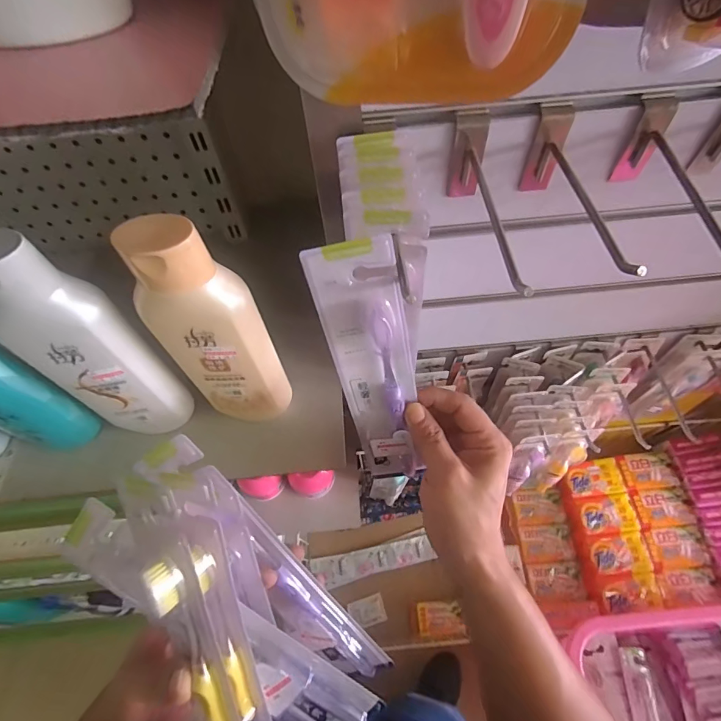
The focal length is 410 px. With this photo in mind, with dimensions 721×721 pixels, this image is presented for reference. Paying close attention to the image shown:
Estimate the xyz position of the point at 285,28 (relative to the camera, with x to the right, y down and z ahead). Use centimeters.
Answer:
(-2.2, -9.9, 12.3)

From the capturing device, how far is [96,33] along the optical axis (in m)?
0.136

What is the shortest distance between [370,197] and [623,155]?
21.4cm

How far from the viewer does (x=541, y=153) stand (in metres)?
0.308

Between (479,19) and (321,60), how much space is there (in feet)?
0.158

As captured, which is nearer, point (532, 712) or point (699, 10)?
point (699, 10)

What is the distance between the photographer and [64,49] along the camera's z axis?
136 mm

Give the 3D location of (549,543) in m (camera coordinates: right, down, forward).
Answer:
(0.367, 0.356, 0.796)

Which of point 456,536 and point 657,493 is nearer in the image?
point 456,536

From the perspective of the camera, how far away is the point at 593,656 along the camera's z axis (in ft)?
2.585

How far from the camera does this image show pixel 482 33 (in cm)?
10.9

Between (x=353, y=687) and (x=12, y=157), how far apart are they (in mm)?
615

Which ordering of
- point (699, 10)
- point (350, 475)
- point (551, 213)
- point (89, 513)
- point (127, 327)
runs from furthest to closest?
point (350, 475) > point (551, 213) > point (127, 327) > point (89, 513) > point (699, 10)

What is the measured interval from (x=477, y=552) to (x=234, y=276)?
0.812 feet

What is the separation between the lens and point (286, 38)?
12.5 centimetres

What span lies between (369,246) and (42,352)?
0.234 m

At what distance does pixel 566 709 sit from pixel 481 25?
1.247 feet

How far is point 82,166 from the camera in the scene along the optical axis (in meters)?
0.482

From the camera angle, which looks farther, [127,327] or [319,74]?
[127,327]

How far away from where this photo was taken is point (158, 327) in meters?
0.279

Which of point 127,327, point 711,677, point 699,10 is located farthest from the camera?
point 711,677

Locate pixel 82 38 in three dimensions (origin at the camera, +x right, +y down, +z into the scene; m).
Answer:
(-0.090, -0.104, 0.135)

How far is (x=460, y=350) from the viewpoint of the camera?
0.544 meters
